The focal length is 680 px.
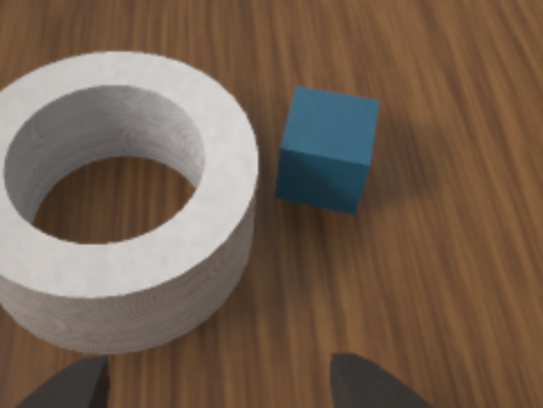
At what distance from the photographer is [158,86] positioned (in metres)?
0.273

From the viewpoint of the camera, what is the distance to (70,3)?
0.370m

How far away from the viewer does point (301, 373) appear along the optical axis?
10.27 inches

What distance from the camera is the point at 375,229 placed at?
29.8 centimetres

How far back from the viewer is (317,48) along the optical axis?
36.0 cm

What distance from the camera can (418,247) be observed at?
0.968 feet

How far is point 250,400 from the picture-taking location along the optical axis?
0.254 metres

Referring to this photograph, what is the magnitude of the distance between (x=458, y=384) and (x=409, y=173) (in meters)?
0.096

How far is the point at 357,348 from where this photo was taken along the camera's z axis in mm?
268

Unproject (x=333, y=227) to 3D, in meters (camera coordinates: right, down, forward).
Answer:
(0.026, 0.010, 0.298)

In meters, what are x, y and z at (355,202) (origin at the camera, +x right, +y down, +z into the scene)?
(0.035, -0.001, 0.294)

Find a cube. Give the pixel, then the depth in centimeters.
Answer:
[326,149], 27.5 centimeters
